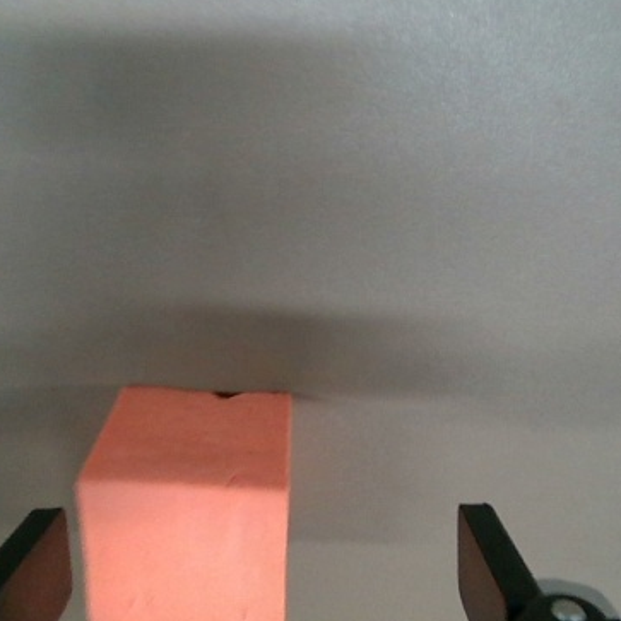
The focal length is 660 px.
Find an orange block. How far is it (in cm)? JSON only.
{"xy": [185, 478], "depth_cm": 19.8}
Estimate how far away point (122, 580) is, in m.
0.204
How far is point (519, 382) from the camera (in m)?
0.249
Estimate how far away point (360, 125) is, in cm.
21.9
